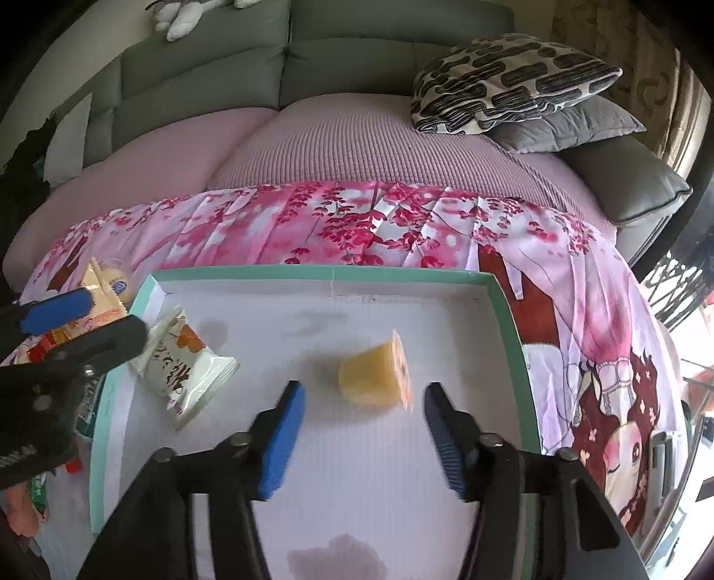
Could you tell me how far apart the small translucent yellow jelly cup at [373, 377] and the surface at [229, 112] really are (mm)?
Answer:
877 millimeters.
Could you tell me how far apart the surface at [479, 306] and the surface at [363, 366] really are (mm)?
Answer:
109 millimeters.
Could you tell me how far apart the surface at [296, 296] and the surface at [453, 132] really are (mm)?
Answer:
397 millimeters.
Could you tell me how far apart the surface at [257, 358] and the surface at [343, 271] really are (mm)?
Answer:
86 millimeters.
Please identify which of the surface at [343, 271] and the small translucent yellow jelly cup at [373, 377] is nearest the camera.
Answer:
The small translucent yellow jelly cup at [373, 377].
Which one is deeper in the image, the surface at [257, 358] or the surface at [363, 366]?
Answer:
The surface at [257, 358].
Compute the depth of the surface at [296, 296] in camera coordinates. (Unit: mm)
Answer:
207 millimeters.
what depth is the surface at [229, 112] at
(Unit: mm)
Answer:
586 millimeters.
